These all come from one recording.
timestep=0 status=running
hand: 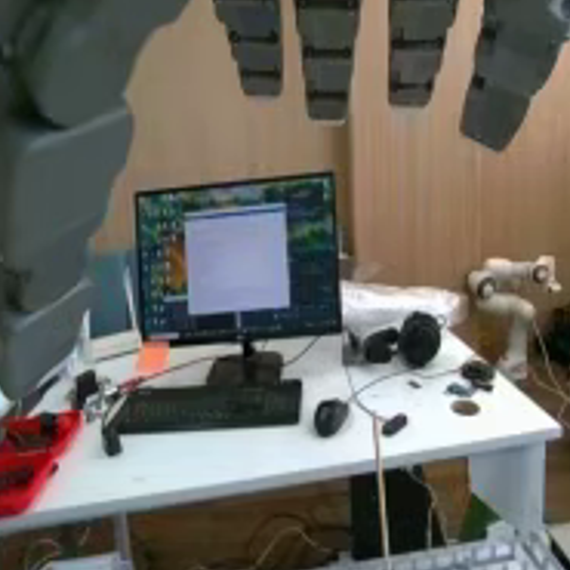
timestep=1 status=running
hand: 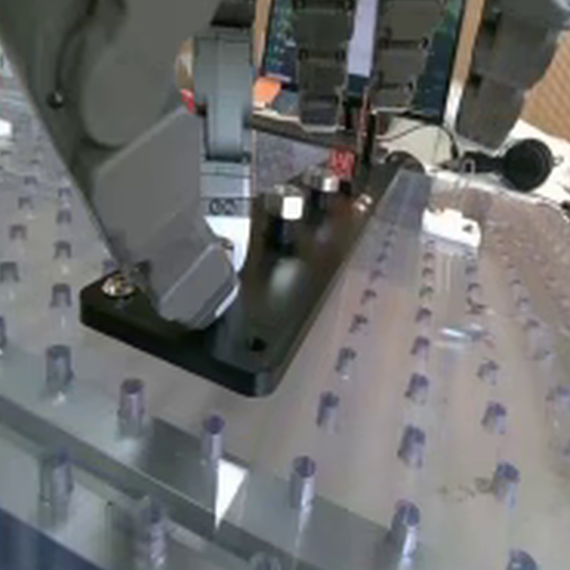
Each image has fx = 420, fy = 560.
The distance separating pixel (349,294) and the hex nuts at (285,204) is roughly 2 inches.
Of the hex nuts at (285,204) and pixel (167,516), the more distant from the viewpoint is the hex nuts at (285,204).
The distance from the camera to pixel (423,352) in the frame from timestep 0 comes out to 43 inches.
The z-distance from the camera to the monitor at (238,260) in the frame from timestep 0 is 44 inches.
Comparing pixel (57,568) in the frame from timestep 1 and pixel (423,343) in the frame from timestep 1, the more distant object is pixel (423,343) in the frame from timestep 1.
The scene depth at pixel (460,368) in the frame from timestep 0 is 42 inches.
